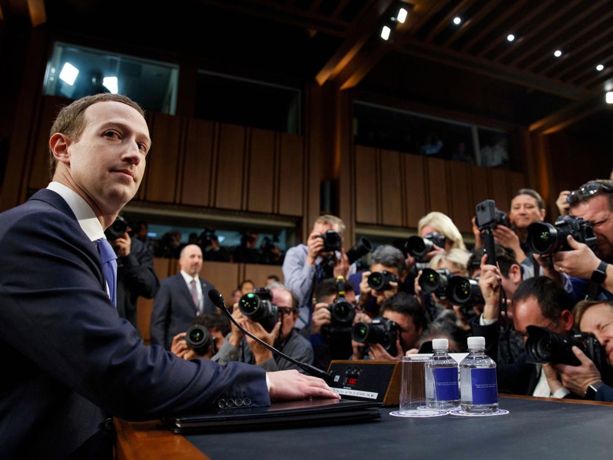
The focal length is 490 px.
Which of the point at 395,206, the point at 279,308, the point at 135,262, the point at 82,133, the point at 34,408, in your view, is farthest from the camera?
the point at 395,206

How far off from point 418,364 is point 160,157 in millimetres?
4532

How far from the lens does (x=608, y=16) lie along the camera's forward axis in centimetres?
447

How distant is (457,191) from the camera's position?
624cm

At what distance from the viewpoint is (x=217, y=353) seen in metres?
2.33

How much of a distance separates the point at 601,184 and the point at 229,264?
3830mm

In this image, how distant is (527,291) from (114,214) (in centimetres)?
144

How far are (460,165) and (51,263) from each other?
20.4 ft

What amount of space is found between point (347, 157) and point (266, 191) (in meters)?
1.03

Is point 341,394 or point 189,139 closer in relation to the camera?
point 341,394

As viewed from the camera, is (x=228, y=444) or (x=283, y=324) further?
(x=283, y=324)

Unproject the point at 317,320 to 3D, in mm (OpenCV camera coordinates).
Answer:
(55, 437, 2378)

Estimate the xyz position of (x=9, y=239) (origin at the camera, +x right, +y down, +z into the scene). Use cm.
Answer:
(-41, 1, 68)

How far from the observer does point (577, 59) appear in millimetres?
5208

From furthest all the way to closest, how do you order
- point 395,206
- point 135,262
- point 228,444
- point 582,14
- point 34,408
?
1. point 395,206
2. point 582,14
3. point 135,262
4. point 34,408
5. point 228,444

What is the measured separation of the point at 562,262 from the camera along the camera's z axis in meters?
1.60

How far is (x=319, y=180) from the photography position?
562cm

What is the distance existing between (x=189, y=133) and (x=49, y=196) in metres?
4.55

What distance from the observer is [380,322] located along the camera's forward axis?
1991 millimetres

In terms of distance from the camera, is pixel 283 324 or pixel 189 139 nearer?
pixel 283 324

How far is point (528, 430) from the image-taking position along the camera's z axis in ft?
2.17

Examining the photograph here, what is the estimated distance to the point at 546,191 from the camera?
6.63 m

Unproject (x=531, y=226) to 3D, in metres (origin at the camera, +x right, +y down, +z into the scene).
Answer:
(0.77, -0.01, 1.67)
